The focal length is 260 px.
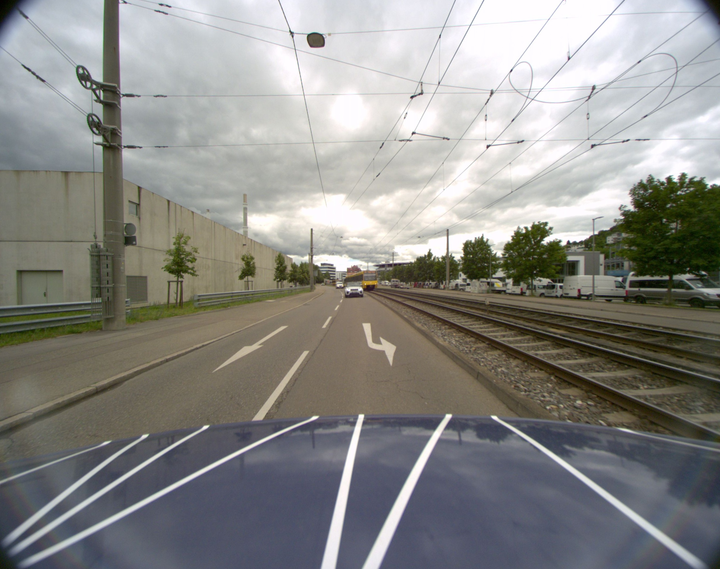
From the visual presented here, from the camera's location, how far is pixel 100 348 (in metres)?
6.66

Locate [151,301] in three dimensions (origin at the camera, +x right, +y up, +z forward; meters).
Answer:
(-13.32, -1.07, 16.70)

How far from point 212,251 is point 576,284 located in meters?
34.5

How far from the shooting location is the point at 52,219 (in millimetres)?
13626

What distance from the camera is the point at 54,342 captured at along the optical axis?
719 centimetres

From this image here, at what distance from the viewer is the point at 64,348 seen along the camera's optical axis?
665 cm

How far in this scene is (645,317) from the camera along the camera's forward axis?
11.7m

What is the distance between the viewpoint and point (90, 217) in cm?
1374

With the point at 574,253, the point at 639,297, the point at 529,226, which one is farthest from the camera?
the point at 574,253

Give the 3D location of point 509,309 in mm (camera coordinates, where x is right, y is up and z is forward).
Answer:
(7691, -1287, 13193)

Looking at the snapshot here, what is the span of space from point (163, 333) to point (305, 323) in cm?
481

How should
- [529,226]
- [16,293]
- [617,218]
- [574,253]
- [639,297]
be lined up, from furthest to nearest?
[574,253] → [529,226] → [639,297] → [617,218] → [16,293]

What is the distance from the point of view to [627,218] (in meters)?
16.6

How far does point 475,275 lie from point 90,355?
41488 millimetres

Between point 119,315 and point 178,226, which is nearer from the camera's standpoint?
point 119,315

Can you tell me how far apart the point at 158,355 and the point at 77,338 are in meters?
3.71

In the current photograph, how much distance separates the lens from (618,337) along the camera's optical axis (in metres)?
7.23

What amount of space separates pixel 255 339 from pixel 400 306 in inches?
370

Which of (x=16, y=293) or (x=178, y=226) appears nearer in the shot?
(x=16, y=293)

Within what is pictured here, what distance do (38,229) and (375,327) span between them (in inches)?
724

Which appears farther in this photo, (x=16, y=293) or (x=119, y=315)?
(x=16, y=293)

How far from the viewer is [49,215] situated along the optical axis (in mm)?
13610

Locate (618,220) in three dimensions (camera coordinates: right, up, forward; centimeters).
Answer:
(1734, 426, 1721)
